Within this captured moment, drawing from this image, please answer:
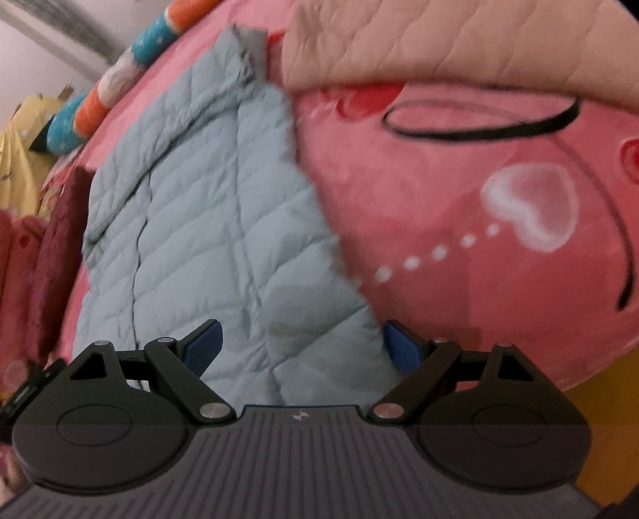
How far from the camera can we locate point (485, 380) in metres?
0.06

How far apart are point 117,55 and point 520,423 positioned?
2.90 m

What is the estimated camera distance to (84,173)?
1.696 feet

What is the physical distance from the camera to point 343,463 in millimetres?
45

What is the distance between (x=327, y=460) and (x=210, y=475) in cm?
2.1

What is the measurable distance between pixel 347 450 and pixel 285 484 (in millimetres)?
14

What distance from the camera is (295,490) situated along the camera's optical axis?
0.128 feet

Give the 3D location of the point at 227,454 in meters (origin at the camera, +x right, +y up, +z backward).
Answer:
(-0.016, -0.034, -0.046)

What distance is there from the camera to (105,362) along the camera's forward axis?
0.07 metres

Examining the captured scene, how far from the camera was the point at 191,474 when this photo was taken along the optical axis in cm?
4.0

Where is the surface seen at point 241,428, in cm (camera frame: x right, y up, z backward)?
(-1.5, -3.2, -5.3)

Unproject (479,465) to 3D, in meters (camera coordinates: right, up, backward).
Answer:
(0.029, -0.035, -0.039)

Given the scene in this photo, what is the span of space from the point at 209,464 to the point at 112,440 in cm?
2.1

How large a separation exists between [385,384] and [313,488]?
96 mm

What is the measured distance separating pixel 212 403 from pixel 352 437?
0.03m

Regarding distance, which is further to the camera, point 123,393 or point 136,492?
point 123,393

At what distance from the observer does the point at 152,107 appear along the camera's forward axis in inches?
12.39

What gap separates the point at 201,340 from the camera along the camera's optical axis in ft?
0.36

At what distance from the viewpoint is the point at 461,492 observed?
3.6 cm

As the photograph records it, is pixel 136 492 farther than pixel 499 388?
No
